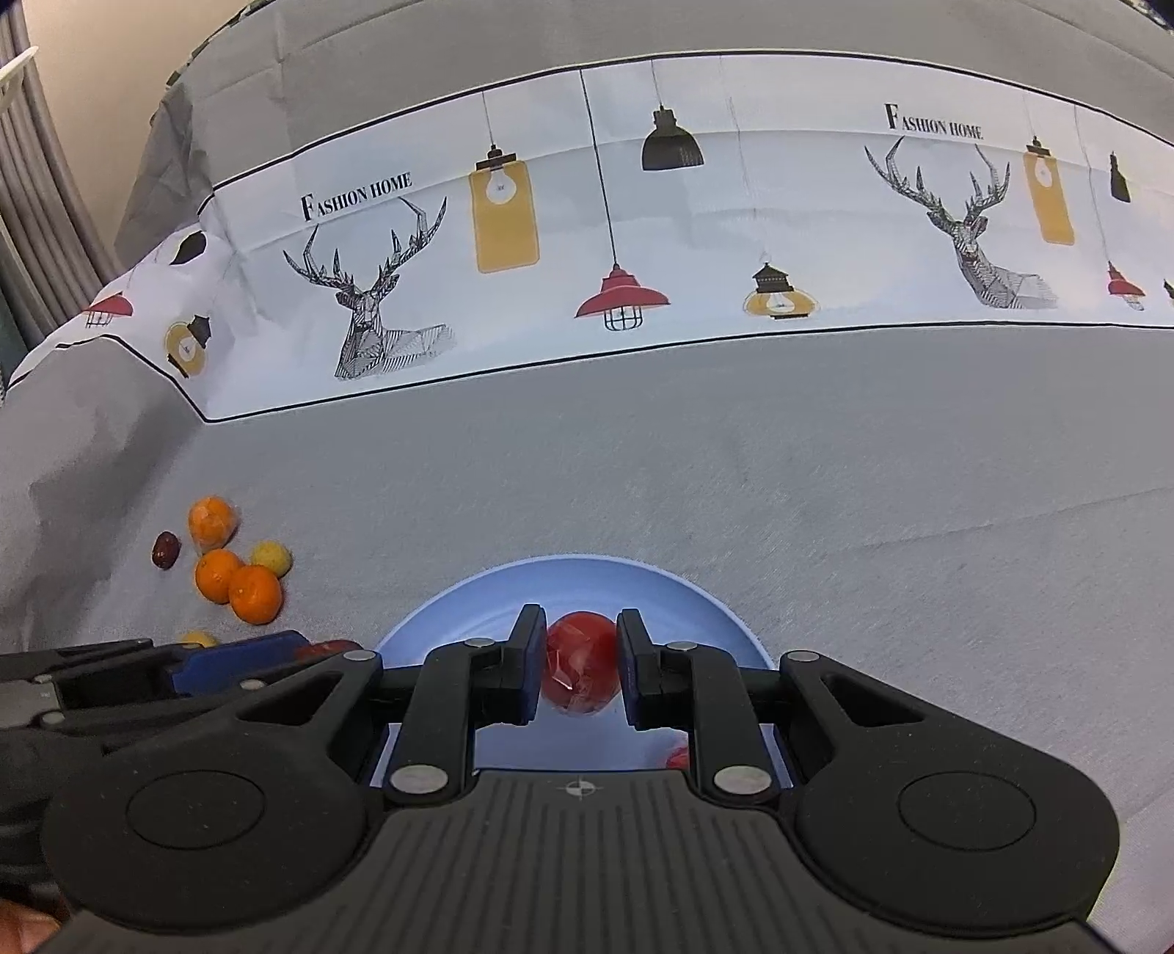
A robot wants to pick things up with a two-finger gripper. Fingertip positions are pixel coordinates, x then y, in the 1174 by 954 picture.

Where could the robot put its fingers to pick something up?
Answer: [[249, 644], [283, 537]]

